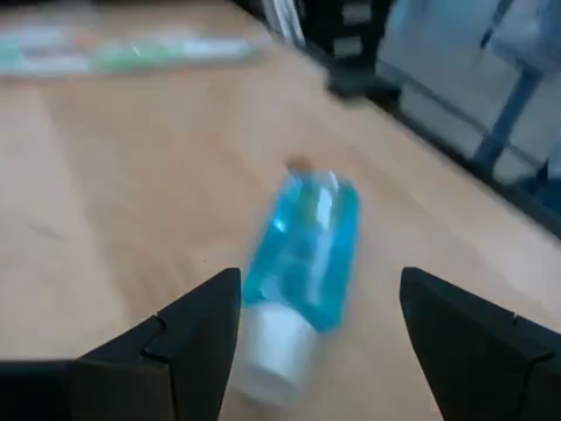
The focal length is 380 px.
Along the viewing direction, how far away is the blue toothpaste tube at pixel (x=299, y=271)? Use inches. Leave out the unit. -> 4.7
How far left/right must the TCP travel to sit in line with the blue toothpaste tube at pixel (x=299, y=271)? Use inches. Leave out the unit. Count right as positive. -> -0.2
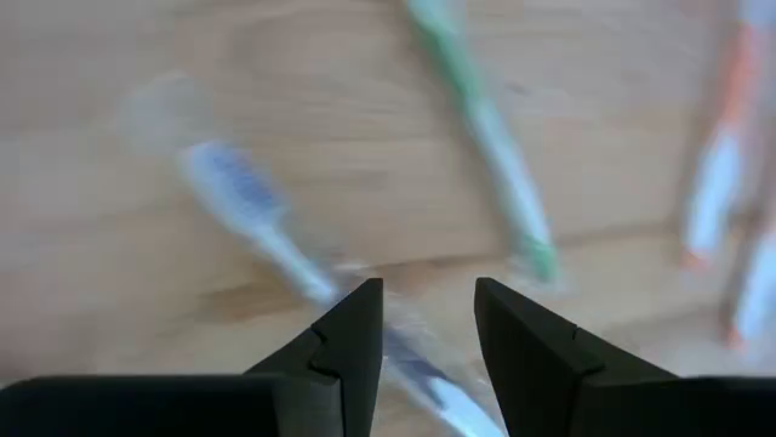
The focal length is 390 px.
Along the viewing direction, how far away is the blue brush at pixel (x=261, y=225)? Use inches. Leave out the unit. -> 5.3
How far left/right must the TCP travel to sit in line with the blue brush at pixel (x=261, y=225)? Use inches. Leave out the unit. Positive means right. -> -2.1
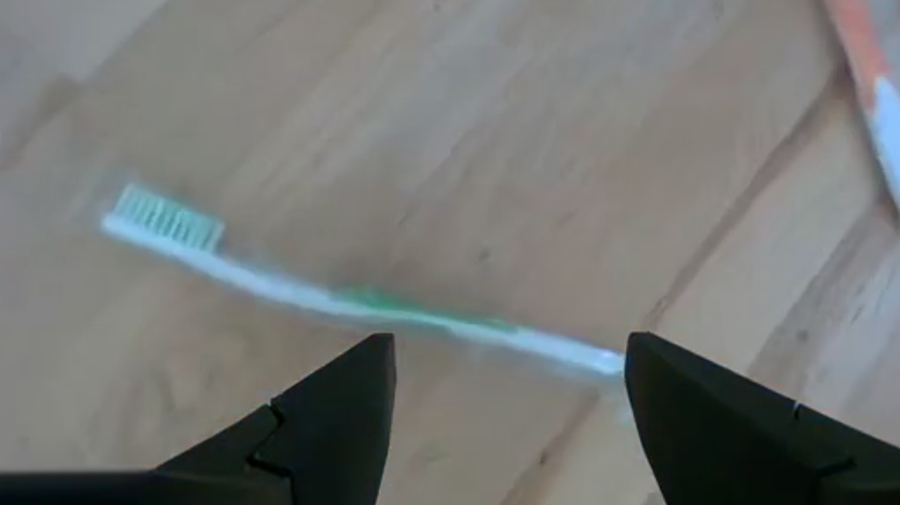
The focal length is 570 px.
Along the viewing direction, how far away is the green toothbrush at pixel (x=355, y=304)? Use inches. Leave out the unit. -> 7.5
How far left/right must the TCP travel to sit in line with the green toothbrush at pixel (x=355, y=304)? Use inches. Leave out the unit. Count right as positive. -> -1.7
